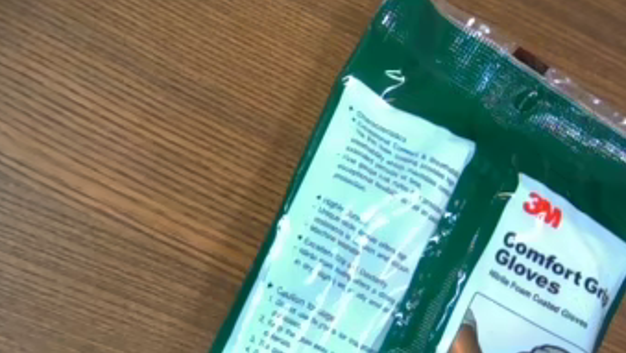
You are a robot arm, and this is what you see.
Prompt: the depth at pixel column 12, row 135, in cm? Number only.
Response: 18.6

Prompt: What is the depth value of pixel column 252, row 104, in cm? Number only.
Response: 21.5

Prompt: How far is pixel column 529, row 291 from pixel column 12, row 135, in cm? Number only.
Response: 18.7

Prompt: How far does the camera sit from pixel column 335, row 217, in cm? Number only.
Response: 20.6

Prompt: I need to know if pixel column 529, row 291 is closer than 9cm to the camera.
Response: No.

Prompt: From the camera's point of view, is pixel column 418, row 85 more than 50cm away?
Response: No.

